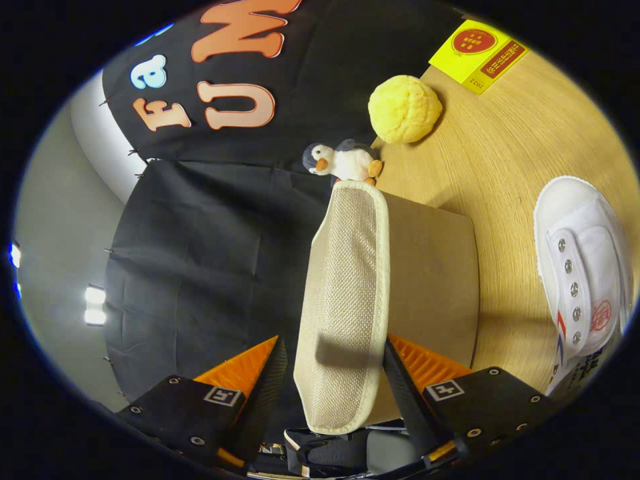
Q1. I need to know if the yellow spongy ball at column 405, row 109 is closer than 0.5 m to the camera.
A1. Yes.

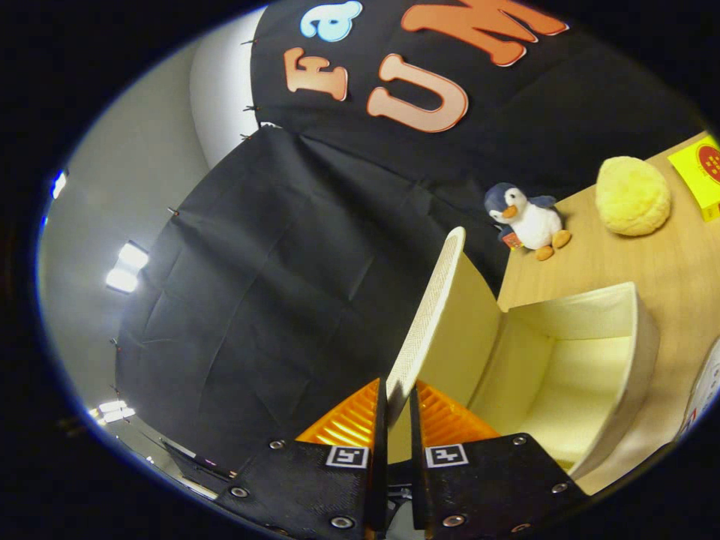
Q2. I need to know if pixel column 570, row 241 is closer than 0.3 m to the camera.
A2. No.

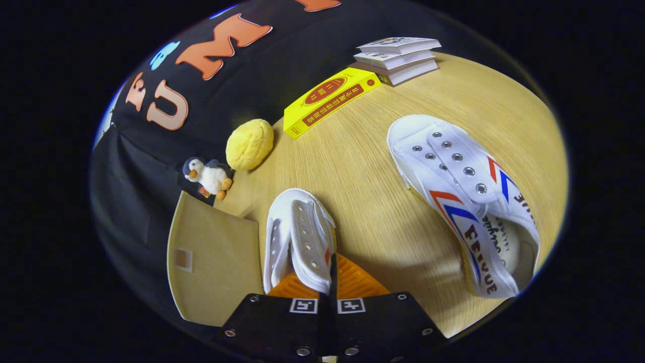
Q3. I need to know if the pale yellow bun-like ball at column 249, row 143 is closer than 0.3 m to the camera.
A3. No.

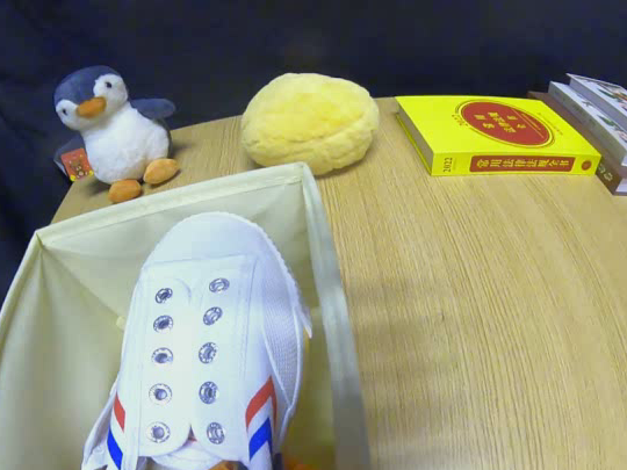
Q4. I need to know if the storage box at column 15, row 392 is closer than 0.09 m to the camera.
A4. No.

